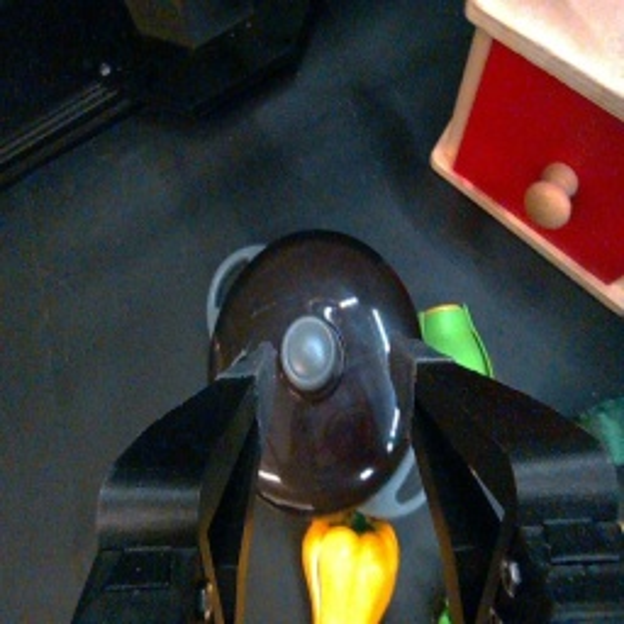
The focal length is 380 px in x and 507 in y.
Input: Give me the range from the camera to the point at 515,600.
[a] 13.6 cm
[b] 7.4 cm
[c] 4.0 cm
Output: [b] 7.4 cm
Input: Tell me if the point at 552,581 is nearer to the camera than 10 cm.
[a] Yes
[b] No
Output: [a] Yes
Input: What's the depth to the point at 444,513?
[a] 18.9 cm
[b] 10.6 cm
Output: [b] 10.6 cm
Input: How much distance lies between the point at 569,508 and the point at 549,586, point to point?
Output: 1.3 cm
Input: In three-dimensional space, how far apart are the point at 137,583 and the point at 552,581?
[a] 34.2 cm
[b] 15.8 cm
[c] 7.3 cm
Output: [c] 7.3 cm
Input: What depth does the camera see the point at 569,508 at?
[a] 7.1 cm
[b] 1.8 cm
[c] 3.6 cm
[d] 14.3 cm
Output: [a] 7.1 cm
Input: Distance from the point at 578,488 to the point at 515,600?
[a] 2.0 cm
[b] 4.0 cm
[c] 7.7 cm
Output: [a] 2.0 cm
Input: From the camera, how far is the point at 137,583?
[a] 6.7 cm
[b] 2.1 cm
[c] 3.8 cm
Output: [a] 6.7 cm
